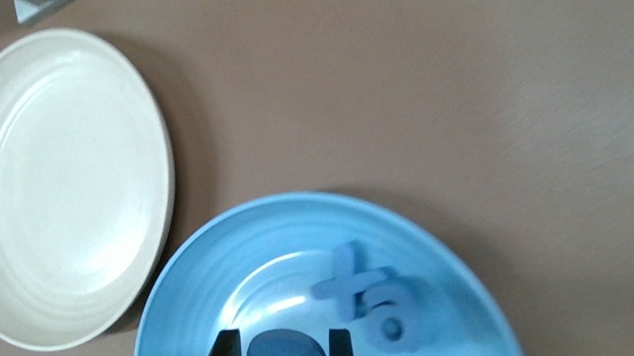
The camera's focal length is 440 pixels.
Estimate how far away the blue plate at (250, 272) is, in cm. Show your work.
Physical span: about 17.8 cm
Edge pixels: (152, 291), (510, 328)
Apparent span = sqrt((510 - 152)^2 + (328 - 291)^2) = 360 px
Distance = focal length * physical span / apparent span = 440 * 17.8 / 360 = 21.8 cm
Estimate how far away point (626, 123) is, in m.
0.19
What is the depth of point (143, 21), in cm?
28.2
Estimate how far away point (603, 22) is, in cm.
19.2
